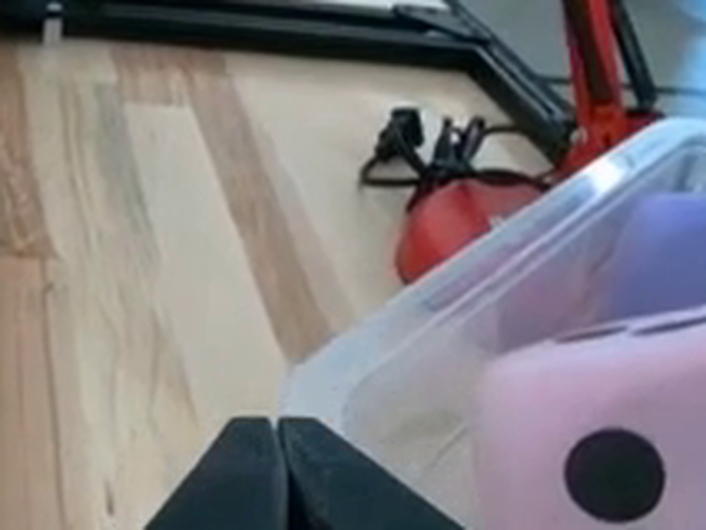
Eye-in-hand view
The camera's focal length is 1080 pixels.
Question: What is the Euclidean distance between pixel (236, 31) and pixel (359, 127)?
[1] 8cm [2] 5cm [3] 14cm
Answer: 3

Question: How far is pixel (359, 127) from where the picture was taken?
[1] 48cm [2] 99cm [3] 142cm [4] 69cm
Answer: 4

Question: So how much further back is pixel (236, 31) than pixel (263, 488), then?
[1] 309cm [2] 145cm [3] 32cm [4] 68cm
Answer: 4

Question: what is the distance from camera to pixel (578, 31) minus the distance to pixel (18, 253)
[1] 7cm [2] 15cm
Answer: 1

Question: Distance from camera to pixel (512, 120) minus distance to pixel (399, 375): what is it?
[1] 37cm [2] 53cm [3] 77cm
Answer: 2

